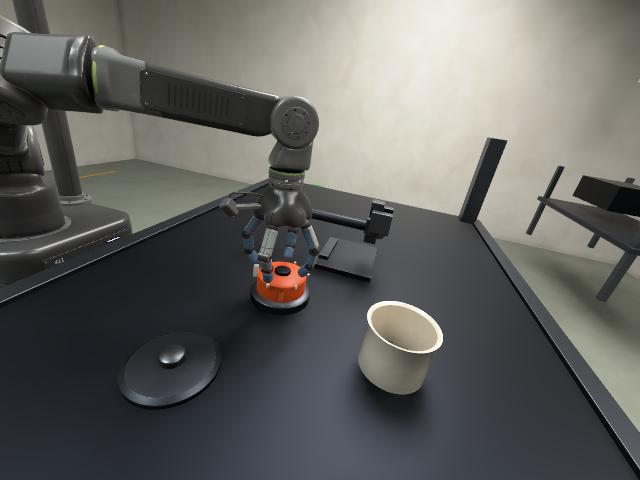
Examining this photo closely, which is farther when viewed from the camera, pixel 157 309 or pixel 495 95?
pixel 495 95

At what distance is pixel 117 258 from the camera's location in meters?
0.63

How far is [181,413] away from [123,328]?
0.19 meters

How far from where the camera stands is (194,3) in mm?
3634

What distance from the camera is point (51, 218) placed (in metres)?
0.63

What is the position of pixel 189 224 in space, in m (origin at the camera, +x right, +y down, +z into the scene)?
(-0.377, -0.045, 0.834)

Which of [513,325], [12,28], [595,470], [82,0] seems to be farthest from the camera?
[82,0]

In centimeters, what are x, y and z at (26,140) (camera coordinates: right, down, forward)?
(-54.3, -18.4, 53.4)

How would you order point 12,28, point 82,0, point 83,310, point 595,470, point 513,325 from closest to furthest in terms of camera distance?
1. point 12,28
2. point 595,470
3. point 83,310
4. point 513,325
5. point 82,0

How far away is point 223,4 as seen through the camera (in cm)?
355.1

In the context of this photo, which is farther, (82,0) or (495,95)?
(82,0)

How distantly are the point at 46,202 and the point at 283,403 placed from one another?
65.5cm

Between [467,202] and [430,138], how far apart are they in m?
2.60

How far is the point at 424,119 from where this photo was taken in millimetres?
3430

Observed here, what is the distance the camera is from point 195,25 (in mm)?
3727

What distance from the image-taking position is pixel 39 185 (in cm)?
60.1

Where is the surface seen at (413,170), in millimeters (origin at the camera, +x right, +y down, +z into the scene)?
(1189, -884, 3670)

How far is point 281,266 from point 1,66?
1.469 ft

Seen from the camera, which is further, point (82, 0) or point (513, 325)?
point (82, 0)

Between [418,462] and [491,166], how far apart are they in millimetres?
1134

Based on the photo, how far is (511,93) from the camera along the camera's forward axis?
3122mm

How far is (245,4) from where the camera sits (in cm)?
348.7

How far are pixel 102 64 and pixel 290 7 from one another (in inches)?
155.53
